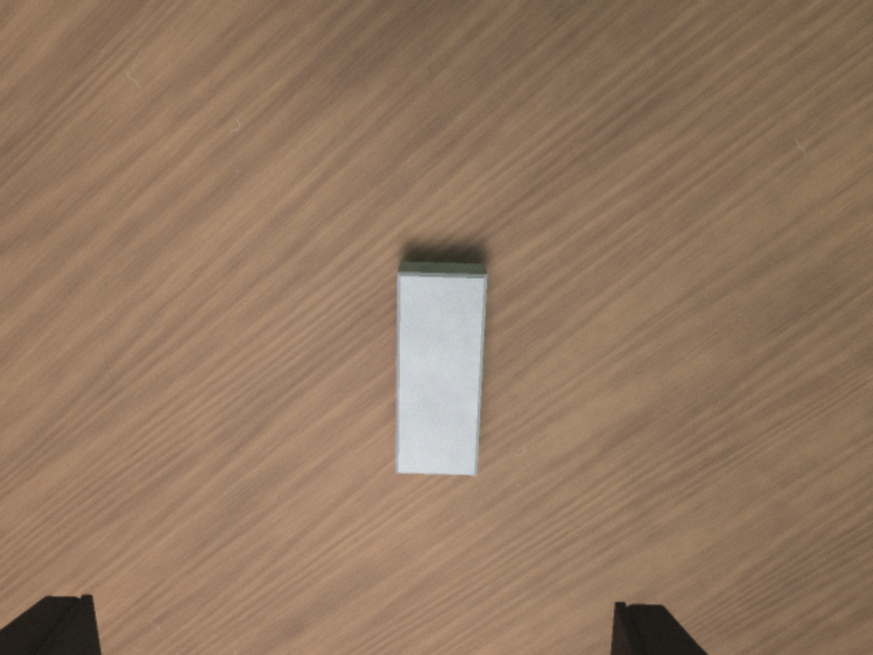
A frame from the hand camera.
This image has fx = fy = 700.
(1) Say whether the arm needs to shift left or right to align with the surface at (27,40). Answer in a sentence.
Solution: Relative to my fingers, the surface at (27,40) is on my left.
(2) Say whether the arm needs to shift left or right to align with the surface at (700,531). Answer in a sentence.
Solution: Relative to my fingers, the surface at (700,531) is on my right.
(3) Say whether the arm needs to shift left or right to align with the surface at (607,328). Answer in a sentence.
Solution: Relative to my fingers, the surface at (607,328) is on my right.
(4) how far sideways is the block at pixel (439,366) from the tool tip
Measure in cm. Answer in a sentence.
Solution: The lateral move that lines the hand up with the block at pixel (439,366) is 1.0 centimeters right.
(5) How far is the block at pixel (439,366) in front of your fingers, counting only the direction they point, in cm? Answer in a sentence.
Solution: The axial distance from the jaws to the block at pixel (439,366) is 19.8 centimeters.
(6) How much farther forward along the approach axis is the surface at (607,328) than the fingertips, in cm? Answer in a sentence.
Solution: The forward offset of the surface at (607,328) from the gripper's fingertips along the gripper's axis is 22.0 centimeters.
(7) Along the tool's pointing axis, how far past the tip is the surface at (27,40), in cm? Answer in a sentence.
Solution: Projected onto the approach axis, the distance from the fingertips to the surface at (27,40) comes to 21.2 centimeters.
